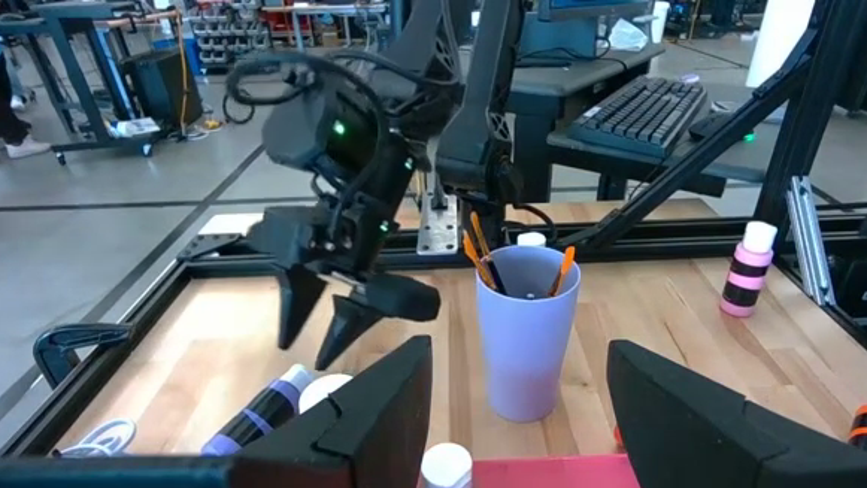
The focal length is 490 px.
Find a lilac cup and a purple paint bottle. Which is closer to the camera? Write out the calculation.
Lilac cup: at (524, 326), depth ≈ 34.0 cm
Purple paint bottle: at (752, 251), depth ≈ 47.5 cm
Comparison: 34.0 < 47.5
Closer: lilac cup
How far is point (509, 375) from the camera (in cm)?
37.3
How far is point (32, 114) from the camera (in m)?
3.735
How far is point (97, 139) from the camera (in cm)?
338.6
